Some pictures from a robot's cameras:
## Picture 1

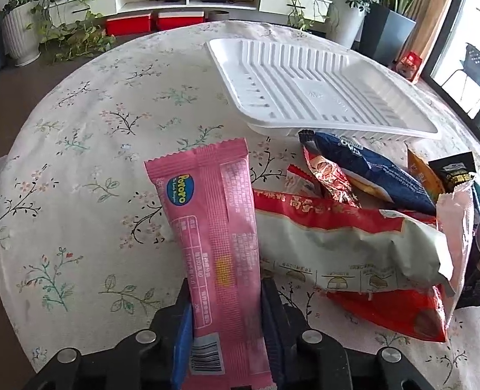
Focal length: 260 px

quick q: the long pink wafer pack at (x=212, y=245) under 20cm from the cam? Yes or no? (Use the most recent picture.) Yes.
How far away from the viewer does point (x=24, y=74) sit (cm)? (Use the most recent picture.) Approximately 122.5cm.
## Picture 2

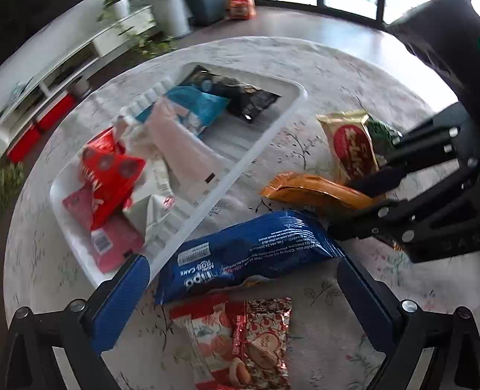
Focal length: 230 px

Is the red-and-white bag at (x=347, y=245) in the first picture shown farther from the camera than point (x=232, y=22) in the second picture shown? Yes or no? No.
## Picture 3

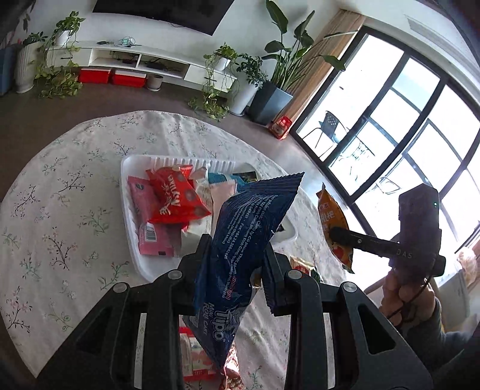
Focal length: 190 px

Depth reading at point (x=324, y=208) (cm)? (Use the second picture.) Approximately 16.3cm.
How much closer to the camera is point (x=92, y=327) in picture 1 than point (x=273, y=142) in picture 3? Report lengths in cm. 196.3cm.
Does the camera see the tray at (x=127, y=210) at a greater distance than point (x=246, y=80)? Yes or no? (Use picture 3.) No.
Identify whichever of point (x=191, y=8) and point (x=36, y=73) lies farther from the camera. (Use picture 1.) Point (x=191, y=8).
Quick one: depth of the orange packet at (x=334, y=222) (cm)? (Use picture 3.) Approximately 20.8cm.
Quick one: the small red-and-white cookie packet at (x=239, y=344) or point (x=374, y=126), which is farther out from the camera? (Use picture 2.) Point (x=374, y=126).
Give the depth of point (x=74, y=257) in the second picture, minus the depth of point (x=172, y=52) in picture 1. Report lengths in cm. -10.4cm.
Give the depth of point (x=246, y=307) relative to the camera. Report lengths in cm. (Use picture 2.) Approximately 14.4cm.
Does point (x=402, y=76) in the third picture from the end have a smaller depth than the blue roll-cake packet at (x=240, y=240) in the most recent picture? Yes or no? No.
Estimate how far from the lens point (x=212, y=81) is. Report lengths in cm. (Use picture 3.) Approximately 163.3cm.
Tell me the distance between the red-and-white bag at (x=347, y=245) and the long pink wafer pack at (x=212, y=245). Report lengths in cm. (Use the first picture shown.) Approximately 7.4cm.
